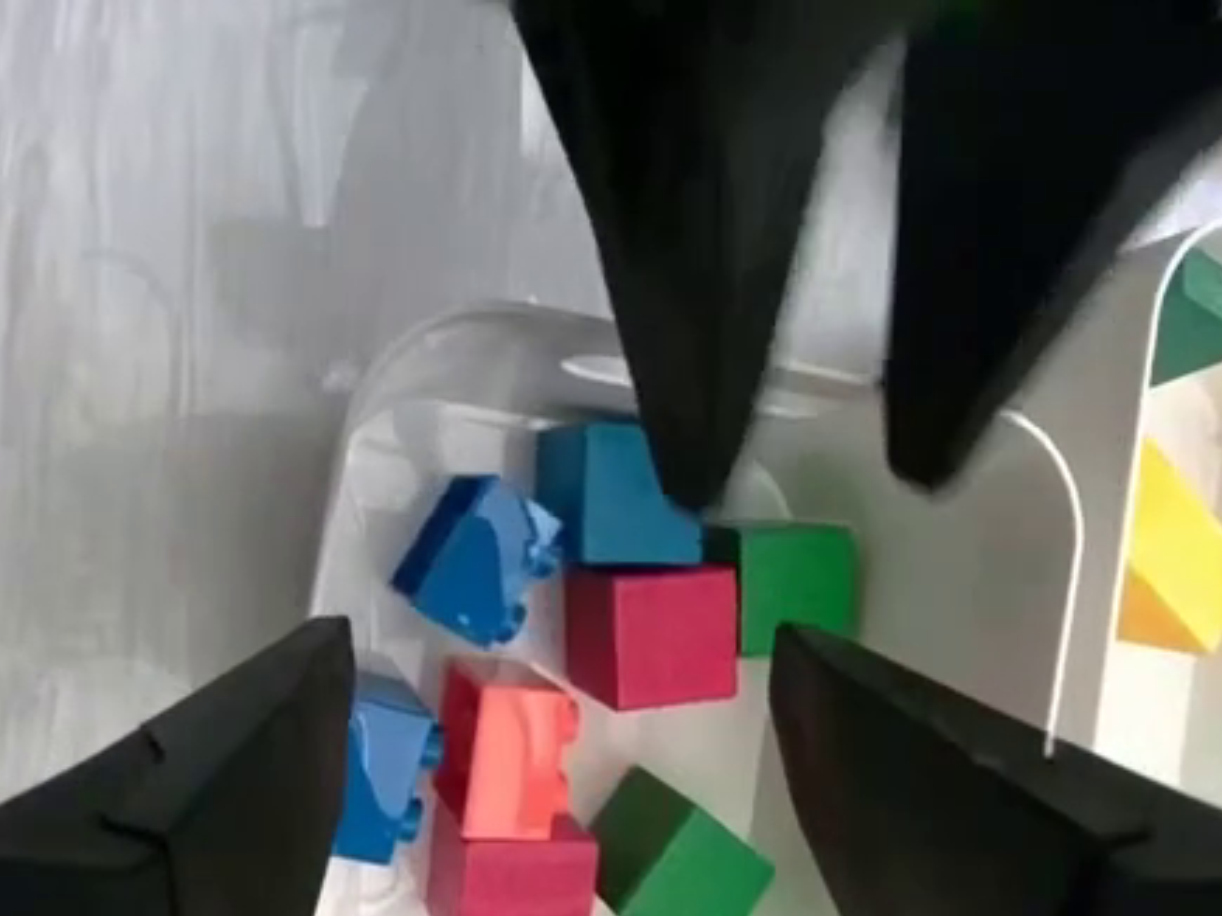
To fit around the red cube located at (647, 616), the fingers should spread four centimetres.
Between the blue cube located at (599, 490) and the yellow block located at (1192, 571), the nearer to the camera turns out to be the blue cube.
